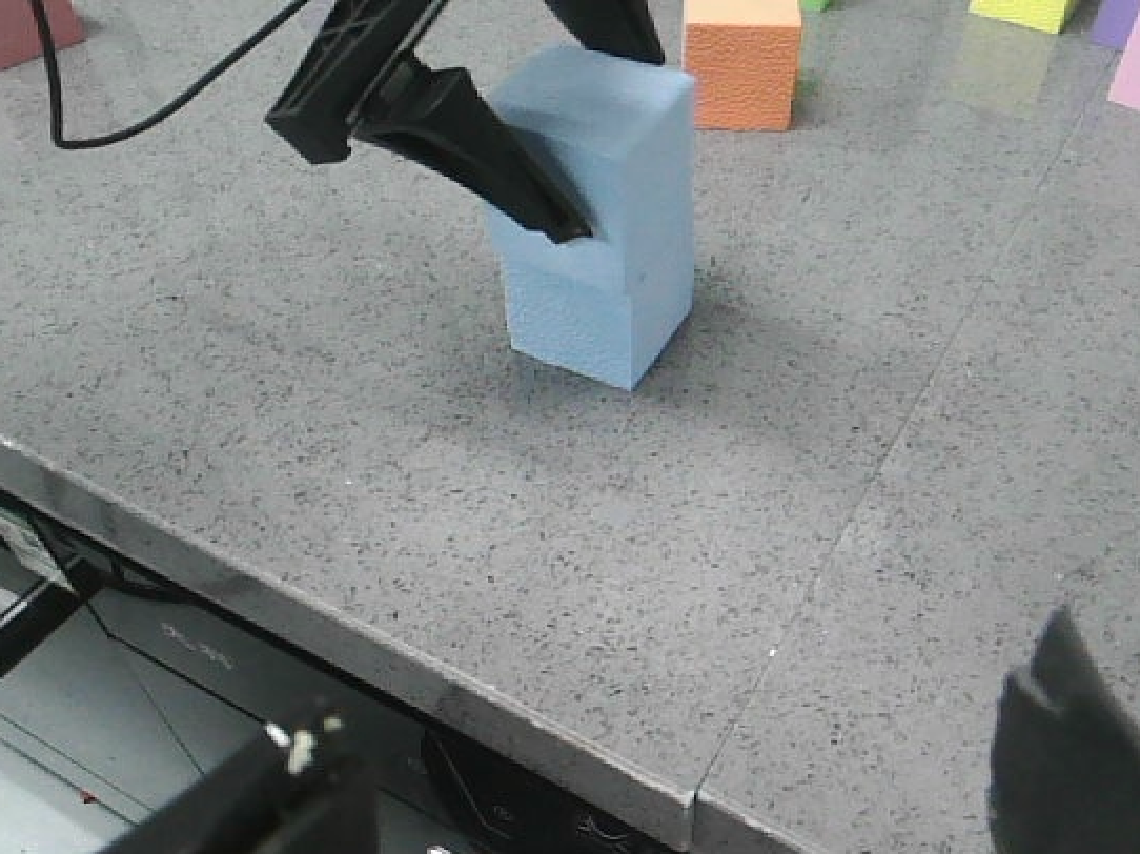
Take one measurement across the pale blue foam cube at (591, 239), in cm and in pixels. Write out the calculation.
Real size ≈ 12.6 cm
Endpoints: (591, 51), (591, 375)
Apparent size = 375 − 51 = 324 px
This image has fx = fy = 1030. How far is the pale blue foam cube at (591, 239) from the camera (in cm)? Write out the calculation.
Depth = focal length × real size / apparent size = 1030 × 12.6 / 324 = 40.1 cm
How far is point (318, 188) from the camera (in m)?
0.53
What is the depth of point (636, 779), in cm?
32.5
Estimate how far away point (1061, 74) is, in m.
0.63
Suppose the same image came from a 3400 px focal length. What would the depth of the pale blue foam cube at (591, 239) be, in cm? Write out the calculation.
Depth = focal length × real size / apparent size = 3400 × 12.6 / 324 = 132.2 cm
